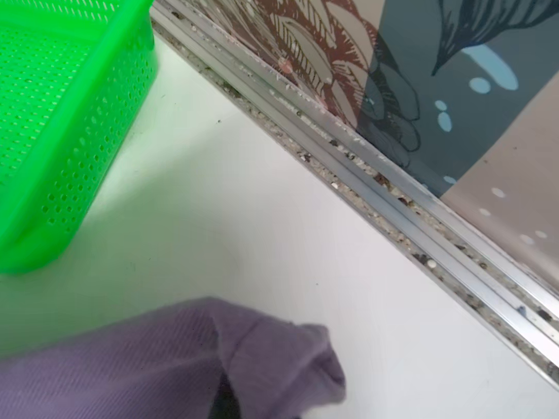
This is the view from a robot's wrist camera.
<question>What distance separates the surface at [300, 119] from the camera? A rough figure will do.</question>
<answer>33 cm.</answer>
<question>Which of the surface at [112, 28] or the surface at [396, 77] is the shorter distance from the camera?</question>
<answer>The surface at [112, 28].</answer>
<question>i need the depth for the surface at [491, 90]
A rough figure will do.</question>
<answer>18 cm.</answer>
